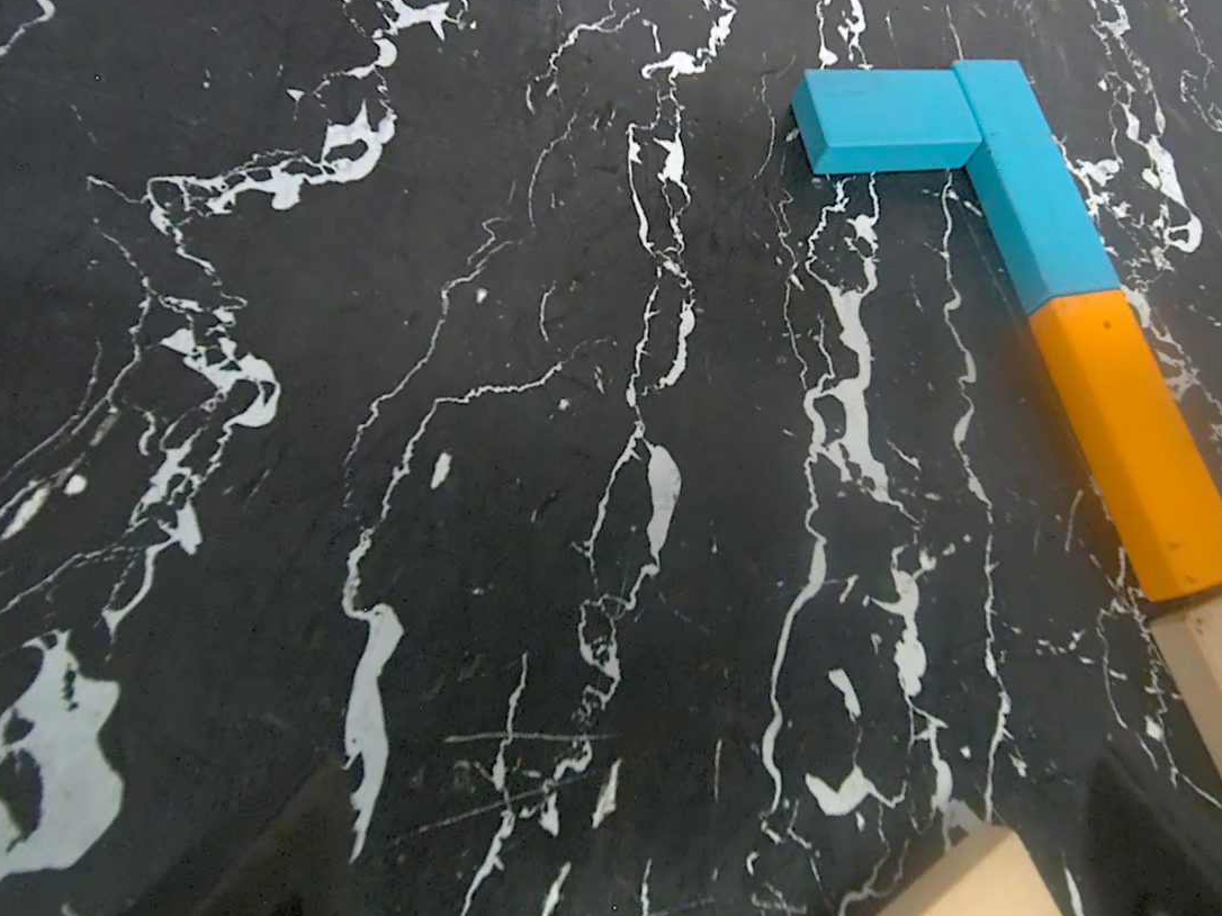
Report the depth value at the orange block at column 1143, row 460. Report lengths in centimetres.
21.7 centimetres
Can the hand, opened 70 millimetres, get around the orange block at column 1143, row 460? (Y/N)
Y
